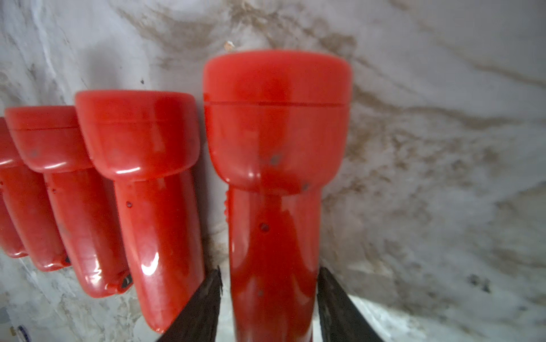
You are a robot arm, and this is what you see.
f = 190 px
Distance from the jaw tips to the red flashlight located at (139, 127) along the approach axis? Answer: 1 cm.
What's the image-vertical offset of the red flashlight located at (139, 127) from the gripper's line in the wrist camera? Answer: 7 cm up.
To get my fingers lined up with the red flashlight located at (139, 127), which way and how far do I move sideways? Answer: 5 cm left.
